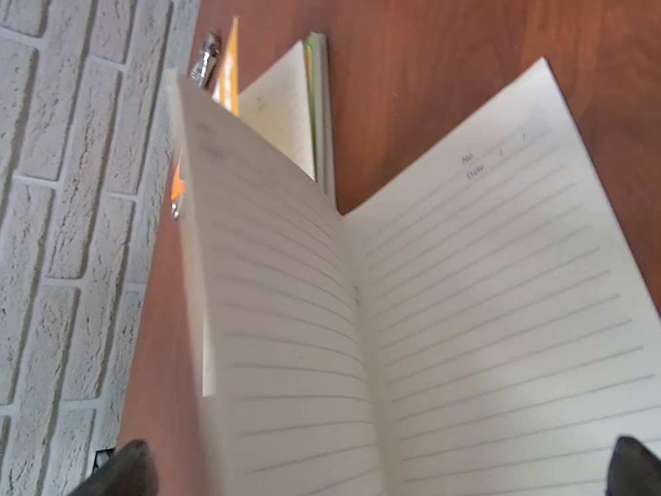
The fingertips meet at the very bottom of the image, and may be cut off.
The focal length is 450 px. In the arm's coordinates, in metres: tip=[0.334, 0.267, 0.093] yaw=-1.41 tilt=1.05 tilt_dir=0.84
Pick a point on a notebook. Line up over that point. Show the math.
Notebook: pixel (435, 352)
Spot straight below the gripper: (583, 423)
Offset right in the image ≈ -0.066 m
Offset up in the image ≈ 0.021 m
Image right, in the arm's axes = (cos(yaw), sin(yaw)) = (cos(-1.41), sin(-1.41)) = (0.160, -0.987)
Image up, in the arm's axes = (-sin(yaw), cos(yaw)) = (0.987, 0.160)
Move = offset right × image right + offset up × image up = -0.066 × (0.160, -0.987) + 0.021 × (0.987, 0.160) = (0.010, 0.069) m
Goal = tip + move = (0.334, 0.267) + (0.010, 0.069) = (0.344, 0.336) m
Distance to move = √(0.010² + 0.069²) = 0.070 m
Lined up to begin with (within 0.02 m)? 0.070 ≥ 0.02, so no
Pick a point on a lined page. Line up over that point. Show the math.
Lined page: pixel (525, 357)
Spot straight below the gripper: (583, 423)
Offset right in the image ≈ -0.020 m
Offset up in the image ≈ 0.019 m
Image right, in the arm's axes = (cos(yaw), sin(yaw)) = (cos(-1.41), sin(-1.41)) = (0.160, -0.987)
Image up, in the arm's axes = (-sin(yaw), cos(yaw)) = (0.987, 0.160)
Move = offset right × image right + offset up × image up = -0.020 × (0.160, -0.987) + 0.019 × (0.987, 0.160) = (0.016, 0.023) m
Goal = tip + move = (0.334, 0.267) + (0.016, 0.023) = (0.350, 0.290) m
Distance to move = √(0.016² + 0.023²) = 0.028 m
Lined up to begin with (within 0.02 m)? 0.028 ≥ 0.02, so no
